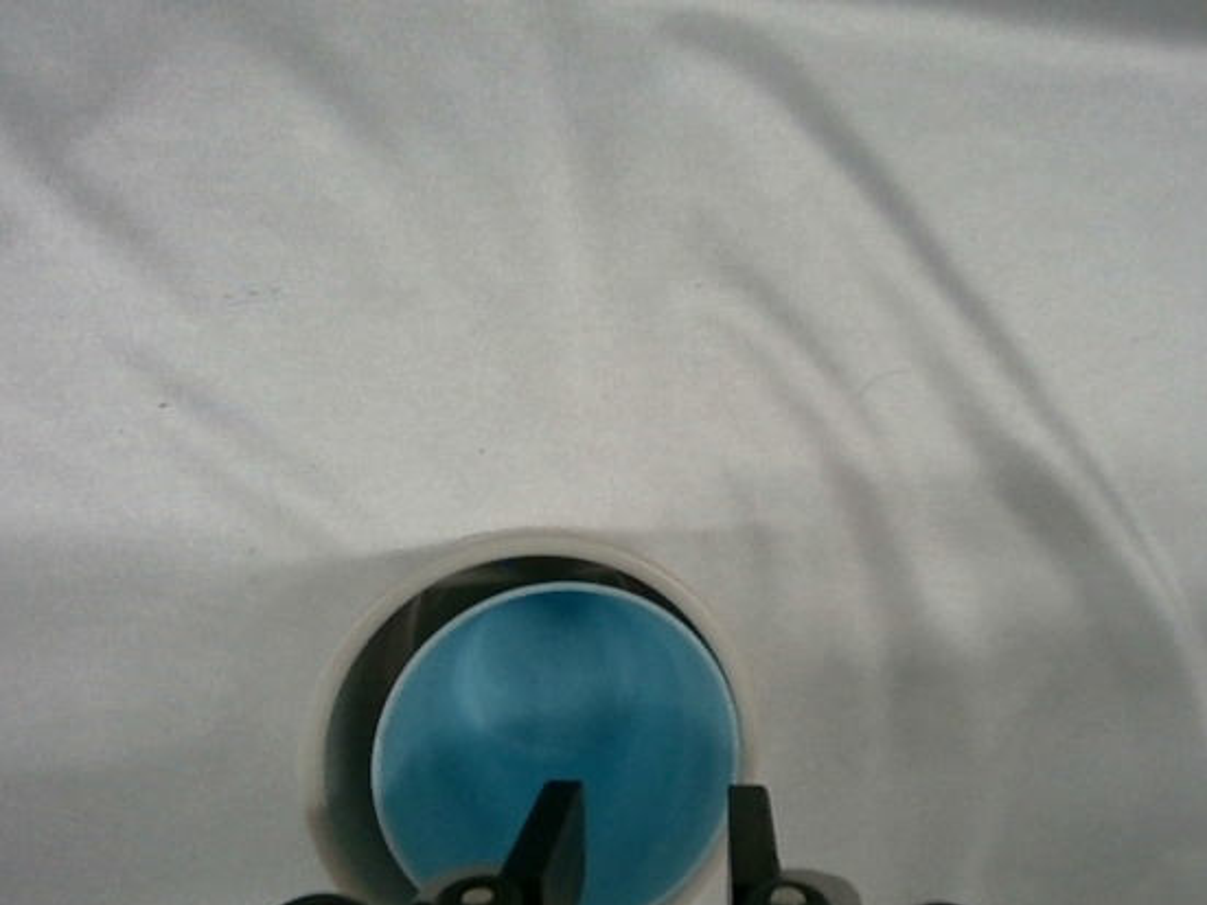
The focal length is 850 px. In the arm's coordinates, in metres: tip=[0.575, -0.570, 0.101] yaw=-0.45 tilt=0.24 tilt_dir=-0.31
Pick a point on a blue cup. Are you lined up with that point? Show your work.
Blue cup: pixel (561, 678)
Going straight down, the gripper lands at: (608, 743)
Offset right in the image ≈ -0.012 m
Offset up in the image ≈ 0.016 m
Image right, in the arm's axes = (cos(yaw), sin(yaw)) = (cos(-0.45), sin(-0.45)) = (0.900, -0.435)
Image up, in the arm's axes = (-sin(yaw), cos(yaw)) = (0.435, 0.900)
Move = offset right * image right + offset up * image up = -0.012 * (0.900, -0.435) + 0.016 * (0.435, 0.900) = (-0.004, 0.020) m
Goal = tip + move = (0.575, -0.570) + (-0.004, 0.020) = (0.571, -0.550) m
Distance to move = sqrt((-0.004)^2 + 0.020^2) = 0.02040 m
Lined up (within 0.02 m)? 0.02040 >= 0.02, so no
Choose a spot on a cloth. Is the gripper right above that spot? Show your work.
Cloth: pixel (960, 329)
Going straight down, the gripper lands at: (608, 743)
Offset right in the image ≈ 0.121 m
Offset up in the image ≈ 0.122 m
Image right, in the arm's axes = (cos(yaw), sin(yaw)) = (cos(-0.45), sin(-0.45)) = (0.900, -0.435)
Image up, in the arm's axes = (-sin(yaw), cos(yaw)) = (0.435, 0.900)
Move = offset right * image right + offset up * image up = 0.121 * (0.900, -0.435) + 0.122 * (0.435, 0.900) = (0.162, 0.057) m
Goal = tip + move = (0.575, -0.570) + (0.162, 0.057) = (0.737, -0.513) m
Distance to move = sqrt(0.162^2 + 0.057^2) = 0.172 m
Lined up (within 0.02 m)? 0.172 >= 0.02, so no
